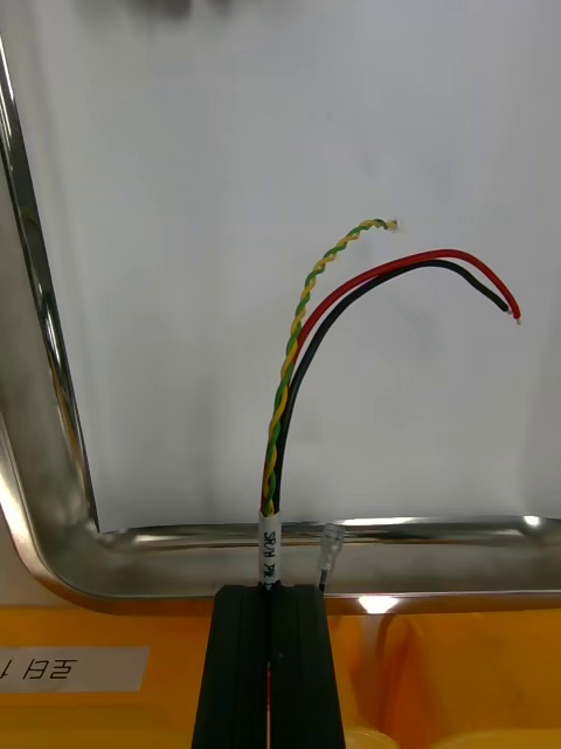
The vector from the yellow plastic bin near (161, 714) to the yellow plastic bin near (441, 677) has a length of 11.8 cm.
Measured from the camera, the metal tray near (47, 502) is 18.1 cm away.
